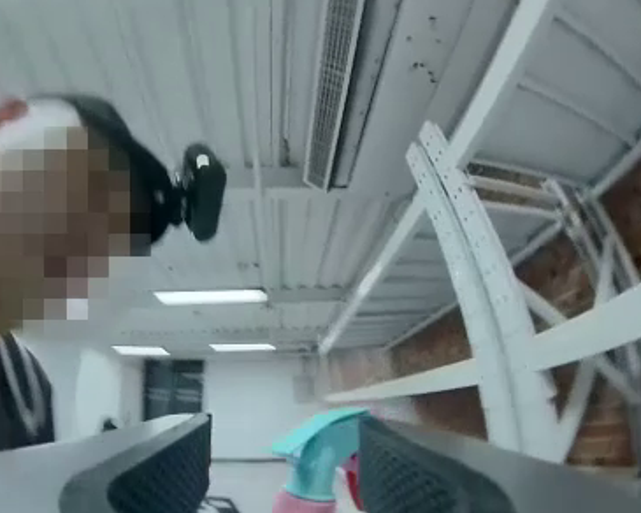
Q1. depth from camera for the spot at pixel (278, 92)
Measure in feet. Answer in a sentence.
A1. The spot at pixel (278, 92) has a depth from the camera of 4.7 ft.

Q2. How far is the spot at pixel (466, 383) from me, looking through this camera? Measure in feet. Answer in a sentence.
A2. From the viewpoint of this photo, the spot at pixel (466, 383) is 1.6 ft away.

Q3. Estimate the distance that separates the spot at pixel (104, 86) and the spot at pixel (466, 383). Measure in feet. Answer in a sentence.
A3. Measured in 3D, the distance from the spot at pixel (104, 86) to the spot at pixel (466, 383) is 6.8 ft.

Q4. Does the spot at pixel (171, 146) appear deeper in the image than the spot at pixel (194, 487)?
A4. yes

